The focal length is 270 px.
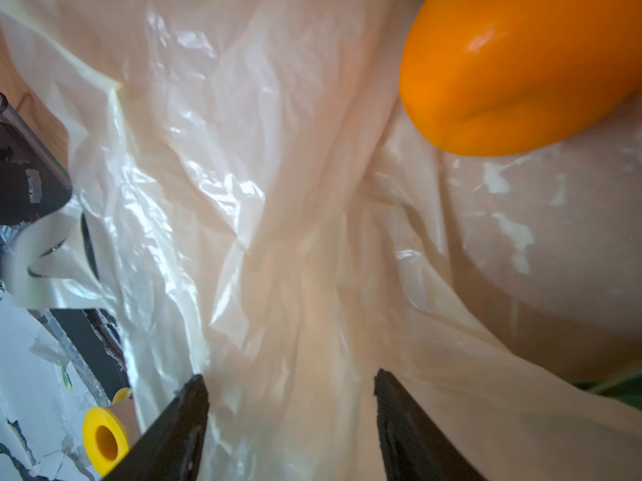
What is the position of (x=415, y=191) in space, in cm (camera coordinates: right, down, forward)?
(5.1, -2.6, 15.7)

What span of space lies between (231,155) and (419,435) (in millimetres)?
86

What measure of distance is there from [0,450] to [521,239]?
56.7cm

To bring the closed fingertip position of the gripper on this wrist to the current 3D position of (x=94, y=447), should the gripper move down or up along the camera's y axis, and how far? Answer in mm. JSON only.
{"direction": "down", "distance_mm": 110}

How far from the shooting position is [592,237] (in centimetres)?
14.0

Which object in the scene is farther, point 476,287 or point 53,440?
point 53,440

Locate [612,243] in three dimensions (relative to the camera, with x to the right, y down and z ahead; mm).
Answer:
(131, 1, 138)

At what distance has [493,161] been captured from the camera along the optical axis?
0.490 ft

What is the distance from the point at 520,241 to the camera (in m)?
0.147

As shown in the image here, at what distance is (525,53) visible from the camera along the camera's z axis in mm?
88

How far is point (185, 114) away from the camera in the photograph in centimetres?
7.8

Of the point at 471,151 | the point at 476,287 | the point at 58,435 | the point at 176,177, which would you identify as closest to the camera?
the point at 176,177

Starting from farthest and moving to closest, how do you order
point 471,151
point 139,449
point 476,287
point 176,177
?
point 476,287, point 471,151, point 176,177, point 139,449

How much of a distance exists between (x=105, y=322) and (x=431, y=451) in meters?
0.286

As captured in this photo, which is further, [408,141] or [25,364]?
[25,364]

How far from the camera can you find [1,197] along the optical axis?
8.89 inches

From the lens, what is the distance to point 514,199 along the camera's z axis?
0.147m

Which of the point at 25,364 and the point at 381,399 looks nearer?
the point at 381,399

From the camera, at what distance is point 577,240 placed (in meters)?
0.141

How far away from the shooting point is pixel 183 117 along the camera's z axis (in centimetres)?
7.8

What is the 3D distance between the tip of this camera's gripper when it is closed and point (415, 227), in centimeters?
9.9

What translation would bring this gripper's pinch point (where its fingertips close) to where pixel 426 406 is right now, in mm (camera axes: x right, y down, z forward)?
(57, 21, 32)

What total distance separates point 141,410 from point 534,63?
0.173 m

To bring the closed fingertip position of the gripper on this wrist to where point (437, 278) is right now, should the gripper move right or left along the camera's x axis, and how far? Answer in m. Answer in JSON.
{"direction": "right", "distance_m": 0.064}

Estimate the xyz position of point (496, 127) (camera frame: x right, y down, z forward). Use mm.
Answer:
(67, -41, 112)

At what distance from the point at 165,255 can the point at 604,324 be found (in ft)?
0.625

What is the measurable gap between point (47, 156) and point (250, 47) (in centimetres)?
33.4
